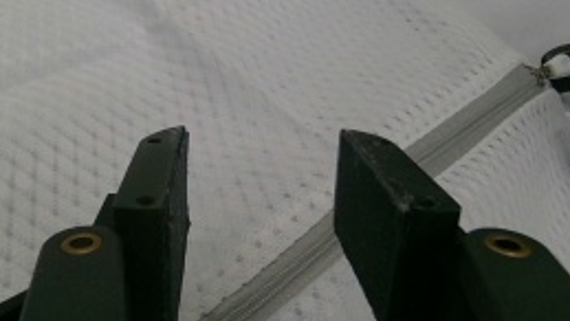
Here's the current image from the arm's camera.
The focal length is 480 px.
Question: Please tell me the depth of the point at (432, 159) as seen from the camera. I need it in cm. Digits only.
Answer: 21.3

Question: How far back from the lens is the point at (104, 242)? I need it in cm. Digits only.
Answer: 7.0

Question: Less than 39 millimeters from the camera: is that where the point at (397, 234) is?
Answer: No.

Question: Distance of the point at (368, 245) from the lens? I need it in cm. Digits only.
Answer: 9.1

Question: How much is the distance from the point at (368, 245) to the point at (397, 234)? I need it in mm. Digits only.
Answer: 12

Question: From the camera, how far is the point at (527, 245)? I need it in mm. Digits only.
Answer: 76

